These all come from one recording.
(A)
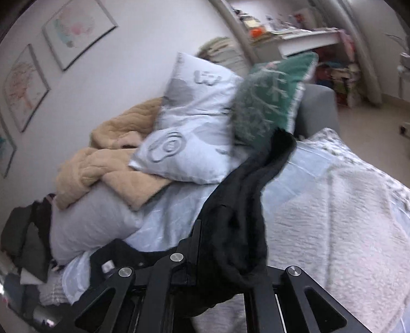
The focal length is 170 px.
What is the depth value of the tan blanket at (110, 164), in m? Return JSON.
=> {"result_m": 0.584}
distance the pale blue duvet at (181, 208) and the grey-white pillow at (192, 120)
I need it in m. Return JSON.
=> {"result_m": 0.343}
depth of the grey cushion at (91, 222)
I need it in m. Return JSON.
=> {"result_m": 0.572}
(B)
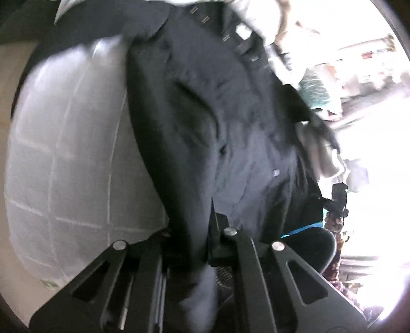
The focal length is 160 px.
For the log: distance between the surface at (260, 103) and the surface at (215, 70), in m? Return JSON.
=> {"result_m": 0.143}
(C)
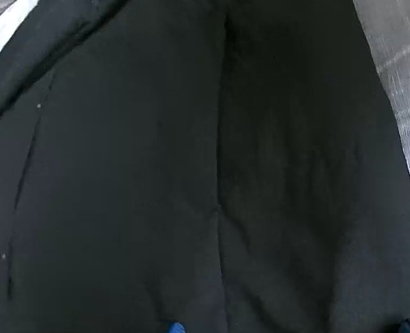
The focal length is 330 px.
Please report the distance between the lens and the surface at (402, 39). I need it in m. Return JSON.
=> {"result_m": 0.113}
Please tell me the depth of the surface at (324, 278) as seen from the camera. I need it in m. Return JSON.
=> {"result_m": 0.104}
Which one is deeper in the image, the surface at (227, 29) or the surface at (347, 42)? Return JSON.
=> {"result": "surface at (227, 29)"}
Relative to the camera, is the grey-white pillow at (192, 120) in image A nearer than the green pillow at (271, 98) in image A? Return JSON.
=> {"result": false}
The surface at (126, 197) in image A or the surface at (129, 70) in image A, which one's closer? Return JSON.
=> {"result": "surface at (126, 197) in image A"}
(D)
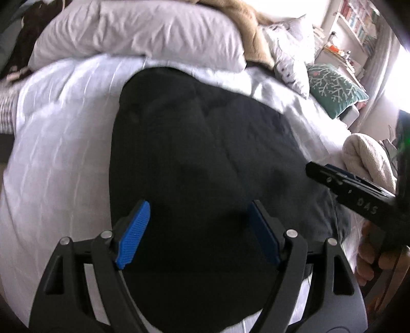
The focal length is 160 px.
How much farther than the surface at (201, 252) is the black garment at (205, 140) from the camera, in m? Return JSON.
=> {"result_m": 0.055}
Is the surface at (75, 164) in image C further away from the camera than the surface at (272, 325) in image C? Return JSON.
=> {"result": true}
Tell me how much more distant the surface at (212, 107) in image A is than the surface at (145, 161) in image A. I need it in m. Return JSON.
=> {"result_m": 0.107}
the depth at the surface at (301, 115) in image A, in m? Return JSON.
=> {"result_m": 0.452}
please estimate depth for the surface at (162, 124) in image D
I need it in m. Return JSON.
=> {"result_m": 0.159}
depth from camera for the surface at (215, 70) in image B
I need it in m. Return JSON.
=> {"result_m": 0.259}
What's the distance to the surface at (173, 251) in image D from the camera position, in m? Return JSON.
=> {"result_m": 0.101}
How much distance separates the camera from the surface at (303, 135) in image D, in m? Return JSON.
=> {"result_m": 0.354}
